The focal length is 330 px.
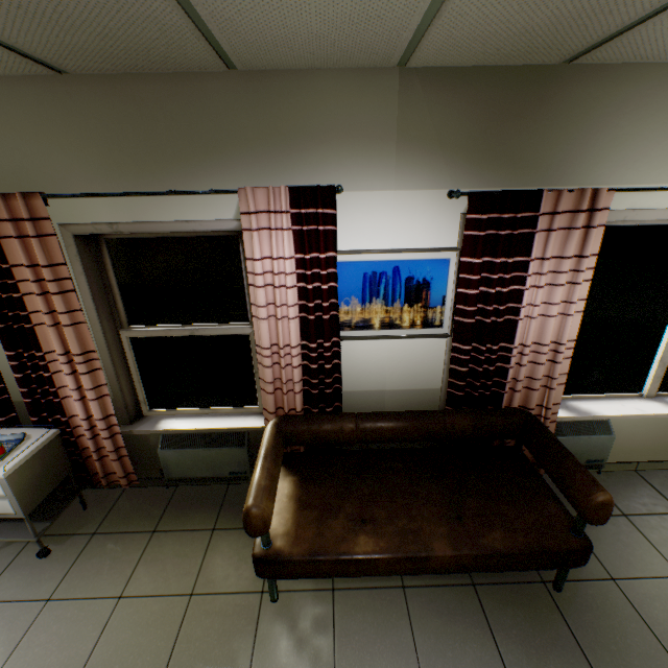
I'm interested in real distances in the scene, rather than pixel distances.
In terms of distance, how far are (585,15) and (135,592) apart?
166 inches

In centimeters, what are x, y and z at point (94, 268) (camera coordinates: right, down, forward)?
(-182, -50, 254)

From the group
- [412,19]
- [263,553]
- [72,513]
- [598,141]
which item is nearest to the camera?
[412,19]

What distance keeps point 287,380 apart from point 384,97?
6.76ft

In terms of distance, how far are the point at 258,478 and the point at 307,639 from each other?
3.50 ft

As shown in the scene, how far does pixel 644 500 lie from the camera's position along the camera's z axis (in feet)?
9.80

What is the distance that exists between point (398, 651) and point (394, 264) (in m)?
2.50

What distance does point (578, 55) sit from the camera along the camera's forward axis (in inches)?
76.7

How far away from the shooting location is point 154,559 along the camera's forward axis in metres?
2.59

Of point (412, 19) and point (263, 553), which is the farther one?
point (263, 553)

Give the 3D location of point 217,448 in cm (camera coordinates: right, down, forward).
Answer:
(-104, 102, 298)

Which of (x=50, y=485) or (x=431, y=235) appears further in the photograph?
(x=50, y=485)

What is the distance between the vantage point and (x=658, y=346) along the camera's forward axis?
9.87 feet

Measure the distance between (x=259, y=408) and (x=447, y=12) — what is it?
2898 mm

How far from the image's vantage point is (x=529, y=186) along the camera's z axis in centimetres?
232

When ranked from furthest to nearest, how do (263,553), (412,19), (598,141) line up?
(598,141) > (263,553) > (412,19)

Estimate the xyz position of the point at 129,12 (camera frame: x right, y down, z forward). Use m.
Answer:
(-0.83, -1.31, 1.36)

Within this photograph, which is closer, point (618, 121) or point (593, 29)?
point (593, 29)

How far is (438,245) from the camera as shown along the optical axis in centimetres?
246

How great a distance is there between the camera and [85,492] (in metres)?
3.22

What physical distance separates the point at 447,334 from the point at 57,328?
117 inches

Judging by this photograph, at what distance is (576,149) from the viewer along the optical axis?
7.34ft

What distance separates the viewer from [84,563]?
2584mm
